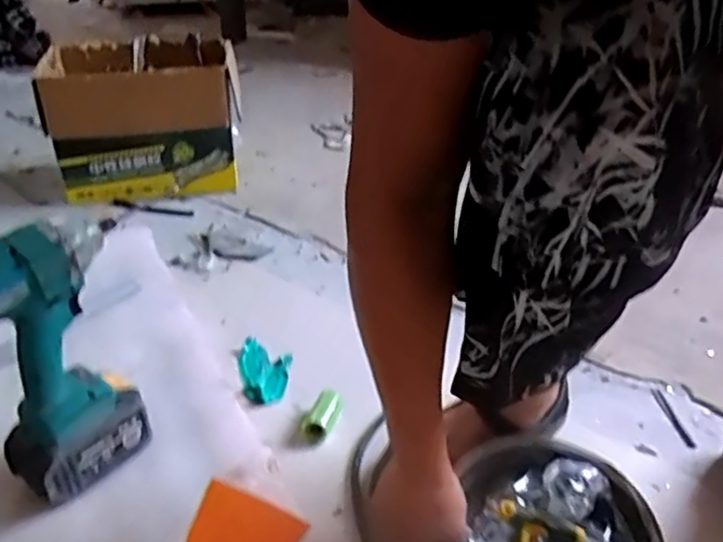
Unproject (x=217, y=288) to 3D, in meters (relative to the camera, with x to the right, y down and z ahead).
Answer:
(-0.221, 0.026, 0.976)

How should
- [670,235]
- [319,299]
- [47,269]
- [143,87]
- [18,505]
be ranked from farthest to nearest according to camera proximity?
[143,87] → [319,299] → [18,505] → [47,269] → [670,235]

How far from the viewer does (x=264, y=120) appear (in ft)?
6.09

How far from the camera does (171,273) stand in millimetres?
999

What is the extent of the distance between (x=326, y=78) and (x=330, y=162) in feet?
2.28

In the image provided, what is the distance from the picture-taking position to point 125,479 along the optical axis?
0.64 m

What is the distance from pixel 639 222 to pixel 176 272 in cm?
81.1

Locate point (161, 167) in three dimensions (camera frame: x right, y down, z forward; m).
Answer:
(-0.382, -0.198, 1.219)

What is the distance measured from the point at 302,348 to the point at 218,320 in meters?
0.13

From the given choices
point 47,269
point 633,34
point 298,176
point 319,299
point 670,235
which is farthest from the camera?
point 298,176

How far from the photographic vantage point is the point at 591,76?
27.3cm

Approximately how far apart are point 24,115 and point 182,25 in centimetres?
119.6

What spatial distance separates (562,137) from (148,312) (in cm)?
73.6

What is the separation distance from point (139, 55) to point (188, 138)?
0.676 feet

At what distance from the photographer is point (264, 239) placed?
1098mm

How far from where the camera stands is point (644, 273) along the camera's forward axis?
347mm

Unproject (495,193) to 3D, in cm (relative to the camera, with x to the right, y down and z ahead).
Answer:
(6.6, -3.8, 31.1)

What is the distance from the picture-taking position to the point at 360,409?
0.94 m

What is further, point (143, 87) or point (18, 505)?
point (143, 87)

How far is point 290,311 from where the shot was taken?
95.6 centimetres

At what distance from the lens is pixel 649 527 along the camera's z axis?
525mm

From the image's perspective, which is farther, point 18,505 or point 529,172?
point 18,505

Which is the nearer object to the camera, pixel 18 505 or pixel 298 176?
pixel 18 505
